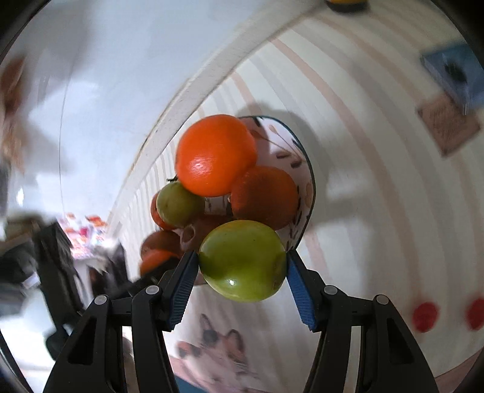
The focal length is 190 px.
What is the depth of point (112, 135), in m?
0.276
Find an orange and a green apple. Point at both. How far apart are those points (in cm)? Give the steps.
Orange: at (215, 150), depth ≈ 15.1 cm
Green apple: at (242, 255), depth ≈ 10.2 cm
Offset across the image ≈ 7.7 cm
Depth offset = 15.1 - 10.2 = 4.9 cm
Total distance = √(offset across the image² + depth offset²) = √(7.7² + 4.9²) = 9.1 cm
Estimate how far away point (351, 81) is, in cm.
14.4
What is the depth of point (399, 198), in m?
0.120
